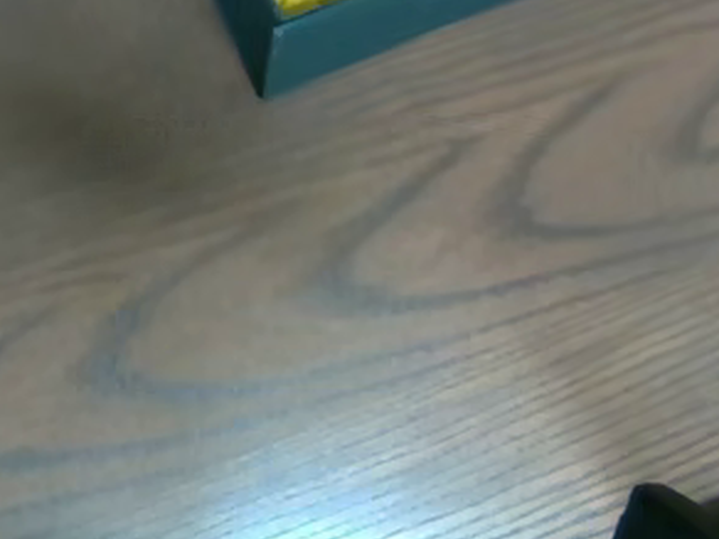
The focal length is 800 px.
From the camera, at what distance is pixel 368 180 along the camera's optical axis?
15.24 inches

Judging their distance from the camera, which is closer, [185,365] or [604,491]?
[185,365]

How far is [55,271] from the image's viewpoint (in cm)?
35.5

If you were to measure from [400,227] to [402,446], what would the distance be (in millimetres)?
101

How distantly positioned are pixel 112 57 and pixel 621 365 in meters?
0.28

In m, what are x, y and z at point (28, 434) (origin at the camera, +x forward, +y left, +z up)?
(0.342, 0.148, -0.074)

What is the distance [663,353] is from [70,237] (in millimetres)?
282

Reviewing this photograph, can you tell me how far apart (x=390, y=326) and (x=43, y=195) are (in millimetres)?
174

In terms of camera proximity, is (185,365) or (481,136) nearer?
(185,365)

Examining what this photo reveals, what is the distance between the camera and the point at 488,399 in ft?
1.25

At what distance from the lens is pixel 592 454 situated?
1.263 feet

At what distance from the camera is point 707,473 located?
39.3 cm

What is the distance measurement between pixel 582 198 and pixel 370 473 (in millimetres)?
166

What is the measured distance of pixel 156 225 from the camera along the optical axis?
36.6 centimetres

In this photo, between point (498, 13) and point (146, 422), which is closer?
point (146, 422)

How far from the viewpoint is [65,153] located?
0.36 m

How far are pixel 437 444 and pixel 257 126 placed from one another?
0.17 metres

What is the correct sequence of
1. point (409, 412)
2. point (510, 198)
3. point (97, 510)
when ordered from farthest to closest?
point (510, 198), point (409, 412), point (97, 510)

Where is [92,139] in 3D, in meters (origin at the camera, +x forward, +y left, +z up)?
(0.367, 0.128, 0.062)

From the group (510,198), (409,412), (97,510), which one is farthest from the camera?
(510,198)

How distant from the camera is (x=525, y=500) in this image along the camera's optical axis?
1.234ft

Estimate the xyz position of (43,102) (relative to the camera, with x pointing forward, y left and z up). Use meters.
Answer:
(0.366, 0.152, 0.081)

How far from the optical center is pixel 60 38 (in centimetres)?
37.2
